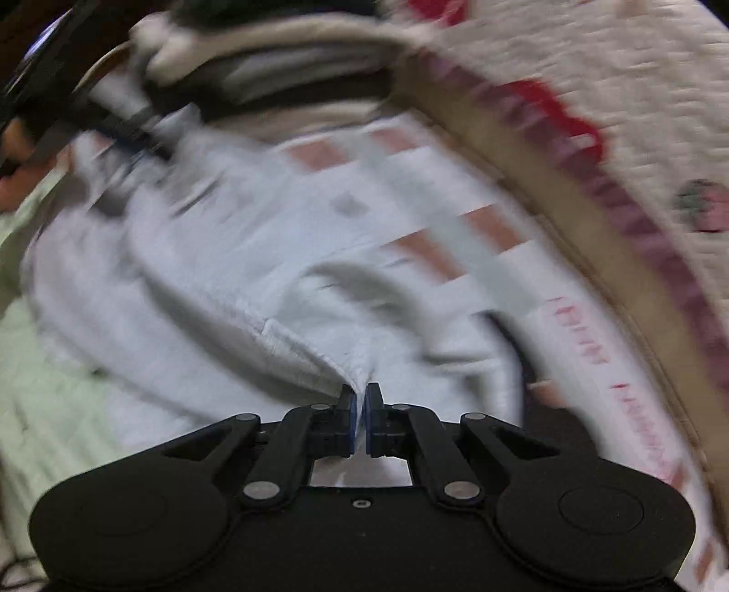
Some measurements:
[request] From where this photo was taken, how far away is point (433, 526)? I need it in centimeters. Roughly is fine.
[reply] 5 centimeters.
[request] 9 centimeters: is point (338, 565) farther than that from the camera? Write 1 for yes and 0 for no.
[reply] 0
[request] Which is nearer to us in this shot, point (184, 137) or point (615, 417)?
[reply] Point (615, 417).
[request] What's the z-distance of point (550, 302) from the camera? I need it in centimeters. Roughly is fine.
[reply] 31 centimeters.
